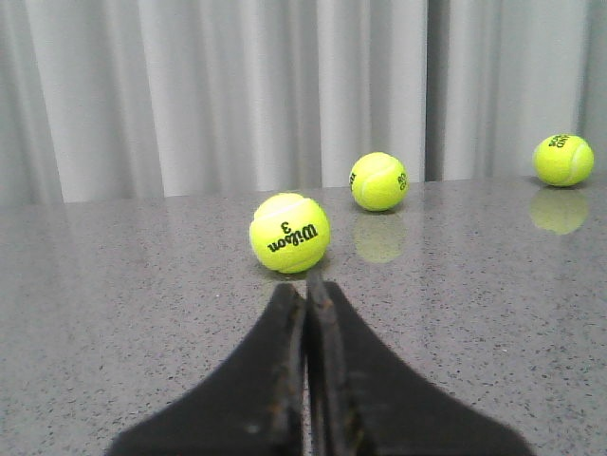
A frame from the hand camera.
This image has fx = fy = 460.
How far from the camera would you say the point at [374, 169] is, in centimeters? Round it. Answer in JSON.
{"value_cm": 53}
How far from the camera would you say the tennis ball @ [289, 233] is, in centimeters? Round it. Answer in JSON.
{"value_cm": 37}
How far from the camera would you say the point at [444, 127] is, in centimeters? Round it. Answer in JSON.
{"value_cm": 67}
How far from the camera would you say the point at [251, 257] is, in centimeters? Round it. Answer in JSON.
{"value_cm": 44}
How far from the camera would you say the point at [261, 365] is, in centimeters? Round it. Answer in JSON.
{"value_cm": 8}
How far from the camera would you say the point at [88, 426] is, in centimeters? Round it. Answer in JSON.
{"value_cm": 24}
